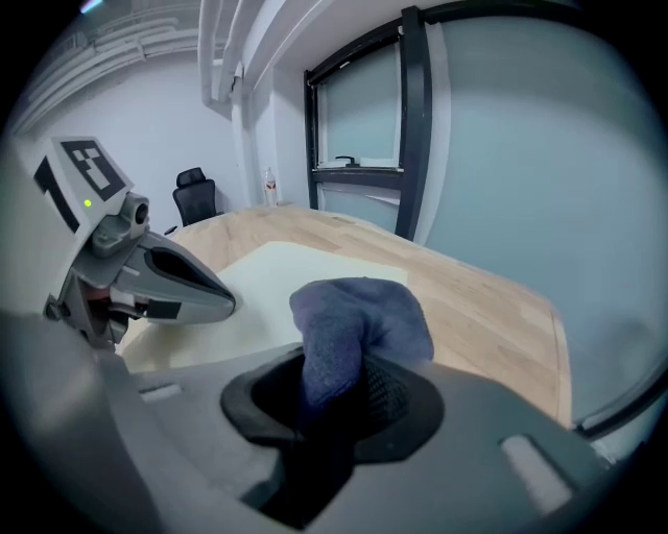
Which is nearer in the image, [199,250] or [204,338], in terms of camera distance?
[204,338]

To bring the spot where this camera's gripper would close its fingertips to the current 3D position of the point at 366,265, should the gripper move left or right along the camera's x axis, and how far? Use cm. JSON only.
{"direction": "right", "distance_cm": 4.9}

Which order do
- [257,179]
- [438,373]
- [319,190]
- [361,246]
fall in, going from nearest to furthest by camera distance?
1. [438,373]
2. [361,246]
3. [319,190]
4. [257,179]

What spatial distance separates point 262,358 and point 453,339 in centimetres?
22.5

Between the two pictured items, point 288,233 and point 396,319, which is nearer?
point 396,319

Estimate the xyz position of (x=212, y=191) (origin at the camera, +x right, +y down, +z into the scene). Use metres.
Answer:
(-1.430, -0.863, 1.459)

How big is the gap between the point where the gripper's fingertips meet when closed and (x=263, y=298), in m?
0.089

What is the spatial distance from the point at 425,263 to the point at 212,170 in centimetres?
234.9

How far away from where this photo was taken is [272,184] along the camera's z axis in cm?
79.0

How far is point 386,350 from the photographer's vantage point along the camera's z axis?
0.299 ft

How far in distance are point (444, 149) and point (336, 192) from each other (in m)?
0.810

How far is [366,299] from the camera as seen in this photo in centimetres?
12.4

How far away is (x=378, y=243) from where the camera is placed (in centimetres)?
41.3

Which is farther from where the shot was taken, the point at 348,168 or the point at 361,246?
the point at 348,168

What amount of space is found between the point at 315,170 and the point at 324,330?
139.1 centimetres

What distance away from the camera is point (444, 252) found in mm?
697

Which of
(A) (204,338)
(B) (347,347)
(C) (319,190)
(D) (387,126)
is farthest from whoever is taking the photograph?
(C) (319,190)

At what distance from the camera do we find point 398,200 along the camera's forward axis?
2.506 feet

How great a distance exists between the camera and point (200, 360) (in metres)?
0.110

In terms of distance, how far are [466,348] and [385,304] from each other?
150 mm

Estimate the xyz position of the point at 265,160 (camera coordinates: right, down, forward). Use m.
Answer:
(-0.655, -0.994, 1.251)

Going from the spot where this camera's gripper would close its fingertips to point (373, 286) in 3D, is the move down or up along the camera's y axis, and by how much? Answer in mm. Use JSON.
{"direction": "up", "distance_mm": 35}

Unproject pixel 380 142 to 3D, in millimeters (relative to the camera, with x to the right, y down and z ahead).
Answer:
(257, -697, 739)

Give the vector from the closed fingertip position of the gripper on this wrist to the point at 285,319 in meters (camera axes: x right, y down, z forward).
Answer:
(-0.040, -0.001, 0.035)

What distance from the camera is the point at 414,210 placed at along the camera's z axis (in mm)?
665

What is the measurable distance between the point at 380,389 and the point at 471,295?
0.918ft

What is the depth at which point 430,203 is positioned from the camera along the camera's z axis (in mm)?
661
